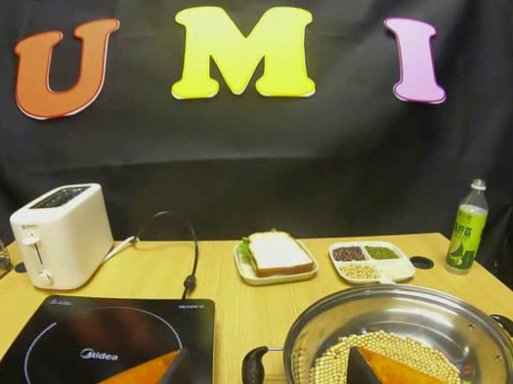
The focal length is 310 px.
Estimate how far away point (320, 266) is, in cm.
59.4
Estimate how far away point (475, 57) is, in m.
0.668
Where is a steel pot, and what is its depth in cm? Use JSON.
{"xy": [435, 319], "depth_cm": 35.1}
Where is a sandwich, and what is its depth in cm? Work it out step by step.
Position in the image: (277, 255)
Edges: (244, 255), (304, 250)
Size in the image = √((304 − 244)² + (255 − 250)²) = 60 px
Physical size ≈ 11.1 cm
Distance from the camera = focal length × physical size / size in the image = 310 × 11.1 / 60 = 57.4 cm
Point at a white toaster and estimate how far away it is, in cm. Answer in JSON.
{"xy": [62, 234], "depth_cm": 42.6}
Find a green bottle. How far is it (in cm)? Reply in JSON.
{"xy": [466, 229], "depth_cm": 49.8}
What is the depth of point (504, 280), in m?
0.846
